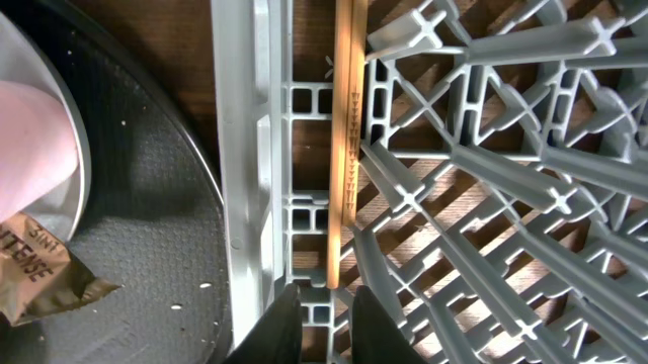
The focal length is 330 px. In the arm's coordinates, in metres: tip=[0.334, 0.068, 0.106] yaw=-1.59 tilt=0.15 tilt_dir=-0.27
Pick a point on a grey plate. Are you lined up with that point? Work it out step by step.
Grey plate: at (27, 69)
Spot straight below the gripper: (315, 195)
Offset right in the picture: about -0.153 m
Offset up in the picture: about 0.068 m
Picture right, in the arm's axes = (cos(yaw), sin(yaw)) = (cos(-1.59), sin(-1.59)) = (-0.019, -1.000)
Picture up, in the arm's axes = (-sin(yaw), cos(yaw)) = (1.000, -0.019)
Move = offset right * picture right + offset up * picture up = -0.153 * (-0.019, -1.000) + 0.068 * (1.000, -0.019) = (0.071, 0.152) m
Goal = tip + move = (0.334, 0.068) + (0.071, 0.152) = (0.405, 0.220) m
Length of the move = sqrt(0.071^2 + 0.152^2) = 0.168 m
Lined up (within 0.02 m)? 0.168 >= 0.02, so no
